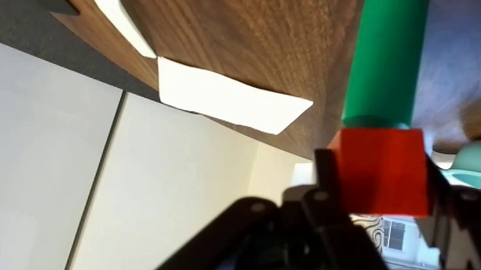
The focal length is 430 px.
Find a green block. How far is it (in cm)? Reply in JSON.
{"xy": [389, 54], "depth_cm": 17.4}
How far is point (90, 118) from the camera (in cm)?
143.0
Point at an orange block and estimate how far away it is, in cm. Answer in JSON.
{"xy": [382, 171], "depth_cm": 14.3}
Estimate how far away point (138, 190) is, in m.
1.503
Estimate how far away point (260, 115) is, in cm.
40.1
